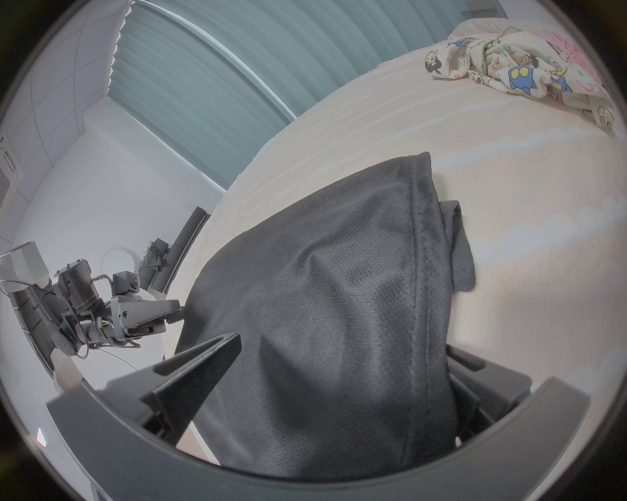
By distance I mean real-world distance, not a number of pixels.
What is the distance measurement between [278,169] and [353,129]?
0.22m

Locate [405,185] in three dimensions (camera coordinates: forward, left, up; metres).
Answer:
(0.119, -0.074, 0.053)

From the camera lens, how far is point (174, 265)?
167.0 centimetres

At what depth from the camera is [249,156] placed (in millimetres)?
1713

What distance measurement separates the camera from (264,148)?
1041 millimetres

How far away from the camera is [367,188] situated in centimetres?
12.9

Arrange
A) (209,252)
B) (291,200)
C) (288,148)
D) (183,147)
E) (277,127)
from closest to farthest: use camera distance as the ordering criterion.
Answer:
(291,200), (209,252), (288,148), (277,127), (183,147)

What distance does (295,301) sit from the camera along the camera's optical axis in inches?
5.10

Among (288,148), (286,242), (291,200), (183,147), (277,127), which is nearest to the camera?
(286,242)

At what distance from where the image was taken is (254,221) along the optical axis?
11.32 inches

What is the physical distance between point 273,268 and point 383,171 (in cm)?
13.1

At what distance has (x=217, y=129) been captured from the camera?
56.16 inches

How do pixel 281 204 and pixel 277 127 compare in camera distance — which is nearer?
pixel 281 204

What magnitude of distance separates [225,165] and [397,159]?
2348mm

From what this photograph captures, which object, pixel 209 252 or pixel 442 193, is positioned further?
pixel 209 252

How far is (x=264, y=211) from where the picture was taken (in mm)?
285

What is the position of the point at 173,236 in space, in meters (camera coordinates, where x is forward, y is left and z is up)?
(1.817, 1.812, 0.194)

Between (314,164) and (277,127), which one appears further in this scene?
(277,127)

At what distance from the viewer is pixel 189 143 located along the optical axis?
5.195 feet

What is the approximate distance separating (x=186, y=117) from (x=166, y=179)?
33.37 inches

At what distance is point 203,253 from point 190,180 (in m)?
2.21

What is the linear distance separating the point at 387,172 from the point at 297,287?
117 mm

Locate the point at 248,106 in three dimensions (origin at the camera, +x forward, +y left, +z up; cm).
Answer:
(119.0, 58.7, 132.5)
